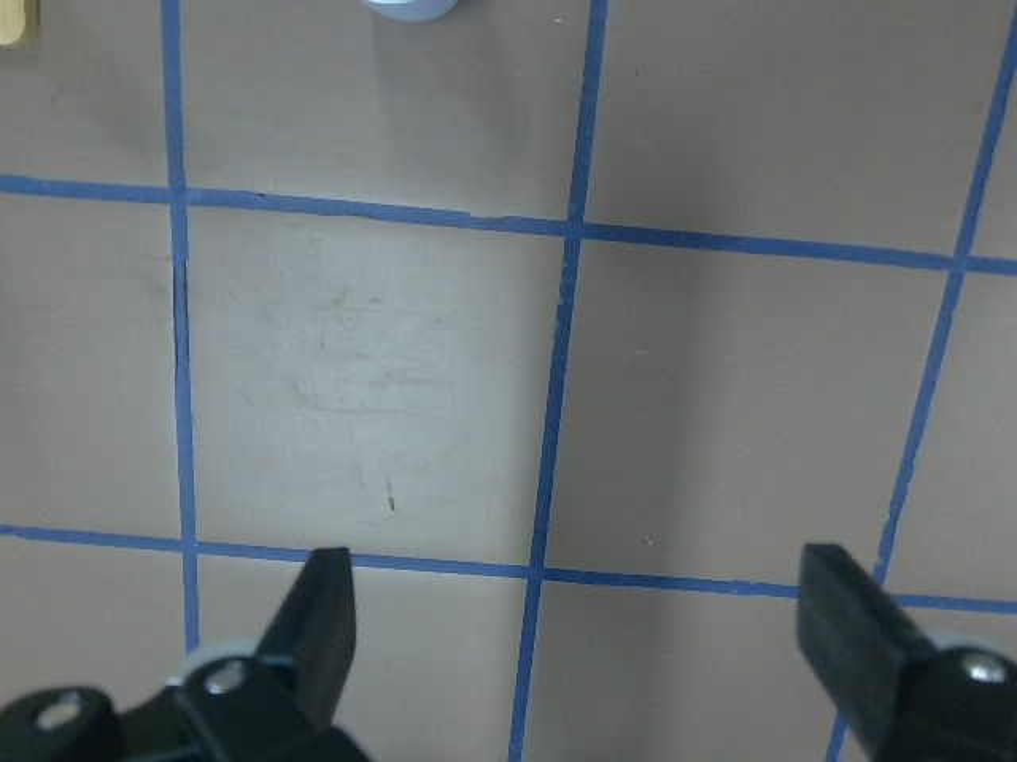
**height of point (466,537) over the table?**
0.0 centimeters

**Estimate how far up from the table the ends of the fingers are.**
31.3 centimeters

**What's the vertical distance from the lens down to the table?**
45.5 centimeters

